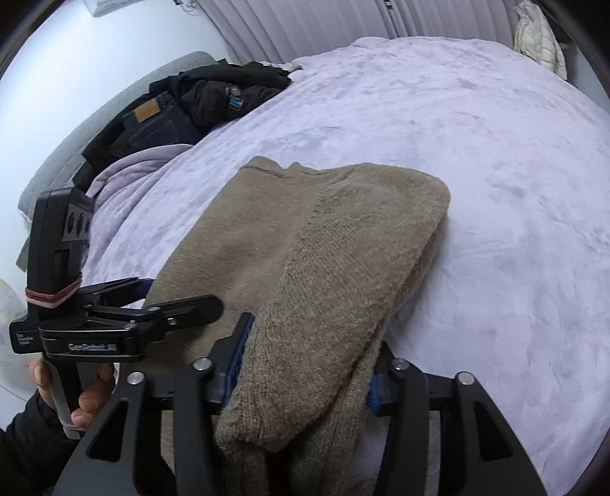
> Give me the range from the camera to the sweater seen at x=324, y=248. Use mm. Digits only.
110
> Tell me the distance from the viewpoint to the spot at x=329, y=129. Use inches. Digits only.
12.8
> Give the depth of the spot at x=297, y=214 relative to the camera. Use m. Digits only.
0.190
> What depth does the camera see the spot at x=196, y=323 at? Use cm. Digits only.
13.6
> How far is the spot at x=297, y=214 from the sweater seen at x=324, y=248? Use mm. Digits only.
87
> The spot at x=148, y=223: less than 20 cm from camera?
Nope.
